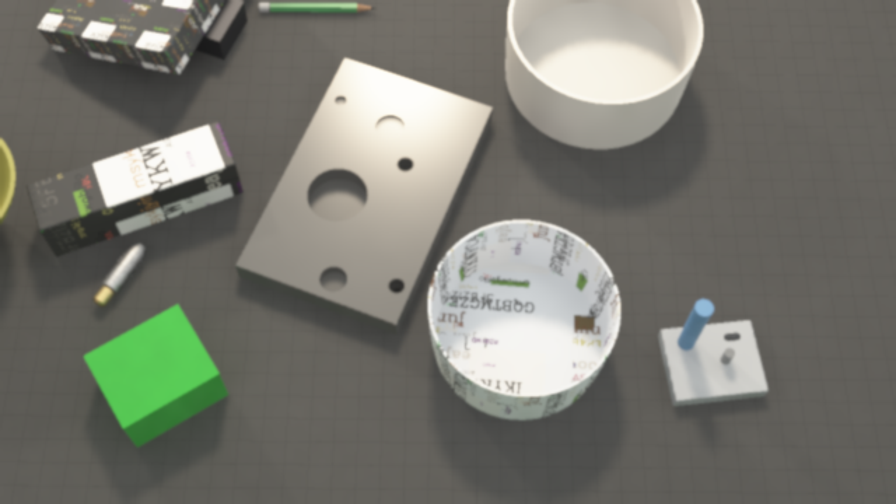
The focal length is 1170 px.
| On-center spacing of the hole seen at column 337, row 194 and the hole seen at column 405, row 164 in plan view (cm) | 6cm |
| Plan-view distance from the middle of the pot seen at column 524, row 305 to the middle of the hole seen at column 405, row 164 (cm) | 16cm |
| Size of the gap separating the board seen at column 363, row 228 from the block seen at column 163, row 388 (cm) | 5cm |
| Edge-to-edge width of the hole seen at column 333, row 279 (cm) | 2cm |
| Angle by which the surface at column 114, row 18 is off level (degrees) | 15° |
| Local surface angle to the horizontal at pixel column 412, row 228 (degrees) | 0° |
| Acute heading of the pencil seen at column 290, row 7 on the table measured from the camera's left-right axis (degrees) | 0° |
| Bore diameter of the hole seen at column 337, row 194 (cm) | 5cm |
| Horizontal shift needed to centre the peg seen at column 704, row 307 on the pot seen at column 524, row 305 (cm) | 12cm |
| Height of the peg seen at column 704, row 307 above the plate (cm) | 6cm |
